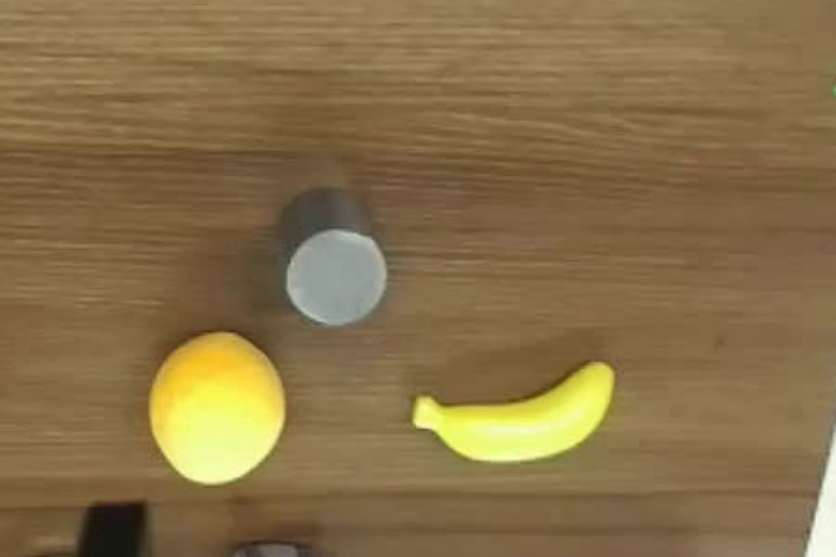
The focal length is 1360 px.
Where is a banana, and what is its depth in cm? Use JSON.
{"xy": [521, 420], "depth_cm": 67.1}
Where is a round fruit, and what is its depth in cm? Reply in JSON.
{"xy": [220, 407], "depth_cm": 62.0}
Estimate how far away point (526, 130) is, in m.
0.622
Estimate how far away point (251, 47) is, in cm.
60.2
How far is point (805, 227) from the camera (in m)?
0.647
